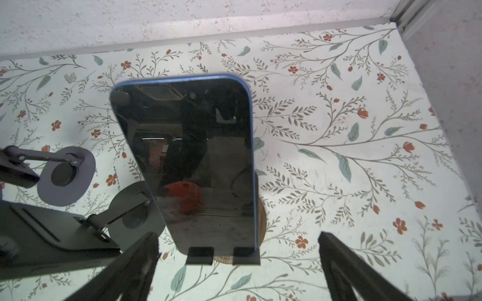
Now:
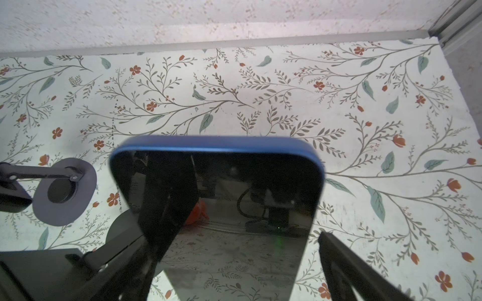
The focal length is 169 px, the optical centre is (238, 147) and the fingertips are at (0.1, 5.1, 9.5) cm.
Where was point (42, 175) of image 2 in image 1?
[46, 158]
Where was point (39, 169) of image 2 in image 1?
[43, 153]
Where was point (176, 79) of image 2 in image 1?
[164, 71]
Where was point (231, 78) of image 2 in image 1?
[214, 68]
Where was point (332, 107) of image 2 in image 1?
[305, 87]
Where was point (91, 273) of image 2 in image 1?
[97, 229]
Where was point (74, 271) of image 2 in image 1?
[83, 228]
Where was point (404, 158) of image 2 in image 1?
[367, 127]
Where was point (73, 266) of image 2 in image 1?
[81, 225]
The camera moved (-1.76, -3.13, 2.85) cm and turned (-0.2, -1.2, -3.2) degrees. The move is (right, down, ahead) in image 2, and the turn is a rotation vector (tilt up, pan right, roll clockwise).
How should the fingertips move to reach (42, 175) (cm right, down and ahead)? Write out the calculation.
In image 1: (46, 158)
Lens distortion: small
With the camera's turn undone = (46, 158) rotated by (0.2, 1.2, 3.2) degrees = (54, 147)
Shift in y = 147 − 175 = -28 px
Pixels from centre = 147 − 147 = 0 px
Depth = (focal length × move down − pixels from centre × move ahead) / shift = (169 × (-3.13) − 0 × 2.85) / (-28) = (-528.97 − 0) / (-28) = -528.97 / (-28) = 18.9 cm
Right of the camera ≈ -22.2 cm
Down from the camera ≈ 2.9 cm
Offset = (right, down, depth) − fingertips = (-22.2, 2.9, 18.9) − (0.1, 5.1, 9.5) = (-22.3, -2.2, 9.4) cm
If I closed now, would that point be between the fingertips? no
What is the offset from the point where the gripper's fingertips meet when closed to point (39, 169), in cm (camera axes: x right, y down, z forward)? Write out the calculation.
In image 1: (43, 153)
Lens distortion: small
With the camera's turn undone = (43, 153) rotated by (0.2, 1.2, 3.2) degrees = (51, 142)
Shift in y = 142 − 169 = -27 px
Pixels from centre = 142 − 147 = -5 px
Depth = (focal length × move down − pixels from centre × move ahead) / shift = (169 × (-3.13) − (-5) × 2.85) / (-27) = (-528.97 − (-14.25)) / (-27) = -514.72 / (-27) = 19.1 cm
Right of the camera ≈ -22.7 cm
Down from the camera ≈ 2.3 cm
Offset = (right, down, depth) − fingertips = (-22.7, 2.3, 19.1) − (0.1, 5.1, 9.5) = (-22.8, -2.8, 9.6) cm
If I closed now, would that point be between the fingertips? no
